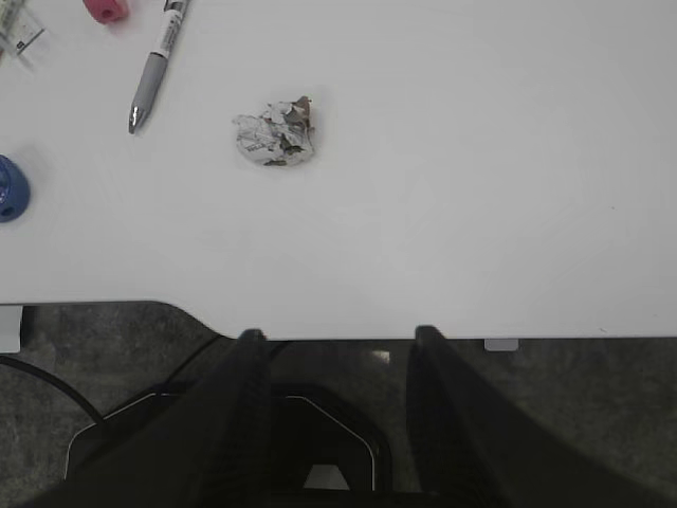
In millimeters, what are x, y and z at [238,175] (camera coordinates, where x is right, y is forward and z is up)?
(-65, 331, 37)

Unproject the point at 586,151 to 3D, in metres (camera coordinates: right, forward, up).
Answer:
(0.146, 0.309, 0.048)

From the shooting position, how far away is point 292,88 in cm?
34.0

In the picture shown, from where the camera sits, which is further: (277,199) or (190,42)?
(190,42)

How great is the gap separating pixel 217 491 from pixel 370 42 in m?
0.31

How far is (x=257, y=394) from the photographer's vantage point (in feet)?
0.34

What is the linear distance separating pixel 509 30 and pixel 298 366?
32.50 inches

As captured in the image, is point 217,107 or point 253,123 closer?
point 253,123

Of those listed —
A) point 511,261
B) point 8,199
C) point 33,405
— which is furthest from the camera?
point 33,405

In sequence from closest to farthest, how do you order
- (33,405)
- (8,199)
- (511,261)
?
(511,261)
(8,199)
(33,405)

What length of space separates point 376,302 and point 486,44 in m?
0.18

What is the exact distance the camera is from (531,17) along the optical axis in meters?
0.33

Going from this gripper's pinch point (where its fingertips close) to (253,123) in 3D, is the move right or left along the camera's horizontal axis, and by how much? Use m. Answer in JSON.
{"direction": "left", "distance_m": 0.050}

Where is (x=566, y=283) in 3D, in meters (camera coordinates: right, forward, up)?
(0.128, 0.295, -0.028)

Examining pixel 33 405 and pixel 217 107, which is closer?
pixel 217 107

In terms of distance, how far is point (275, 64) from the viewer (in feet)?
1.13

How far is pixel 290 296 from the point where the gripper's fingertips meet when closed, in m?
0.19

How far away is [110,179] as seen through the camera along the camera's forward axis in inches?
13.38

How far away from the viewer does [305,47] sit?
0.34m

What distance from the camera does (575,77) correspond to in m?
0.32

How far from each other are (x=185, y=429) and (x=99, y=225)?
0.949ft

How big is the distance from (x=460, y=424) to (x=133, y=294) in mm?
282

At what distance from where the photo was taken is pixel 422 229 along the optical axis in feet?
1.02

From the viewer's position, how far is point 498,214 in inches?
12.10

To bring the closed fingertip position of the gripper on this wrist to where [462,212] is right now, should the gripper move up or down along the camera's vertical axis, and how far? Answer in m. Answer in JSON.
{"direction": "up", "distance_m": 0.038}

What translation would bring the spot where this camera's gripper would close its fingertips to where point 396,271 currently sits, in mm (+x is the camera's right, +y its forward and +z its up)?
(34, 185, 3)

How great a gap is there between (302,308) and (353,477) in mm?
620
